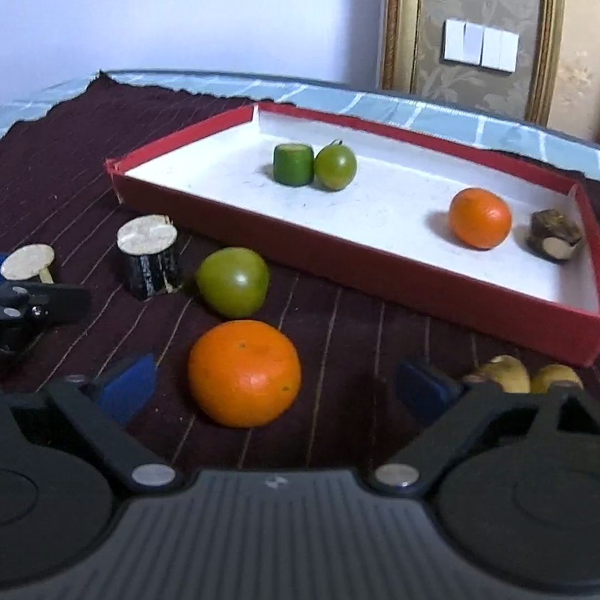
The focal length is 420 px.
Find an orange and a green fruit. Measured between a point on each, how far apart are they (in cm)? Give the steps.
Orange: pixel (244, 370), depth ≈ 14.1 cm
Green fruit: pixel (231, 277), depth ≈ 19.0 cm
Offset across the image ≈ 3.1 cm
Depth offset = 19.0 − 14.1 = 4.9 cm
Total distance = √(offset across the image² + depth offset²) = √(3.1² + 4.9²) = 5.8 cm
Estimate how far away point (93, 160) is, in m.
0.379
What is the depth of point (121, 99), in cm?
58.4
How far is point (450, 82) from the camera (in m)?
0.801
